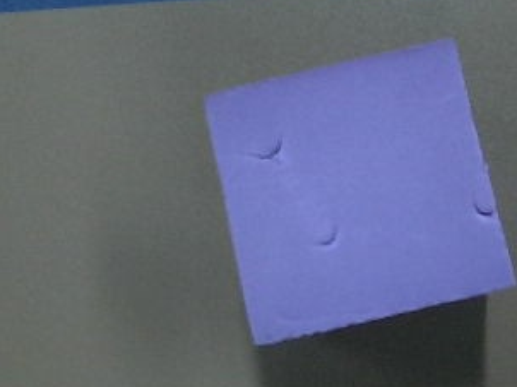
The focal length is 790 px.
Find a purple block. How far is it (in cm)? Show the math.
Pixel: (360, 202)
Endpoints: (229, 221), (483, 162)
Apparent span = √((483 − 229)² + (221 − 162)²) = 261 px
Real span ≈ 6.0 cm
Distance from the camera = focal length × real span ÷ apparent span = 790 × 6.0 ÷ 261 = 18.2 cm
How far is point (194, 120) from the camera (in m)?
0.248
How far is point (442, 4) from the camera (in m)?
0.247
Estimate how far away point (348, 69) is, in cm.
18.5
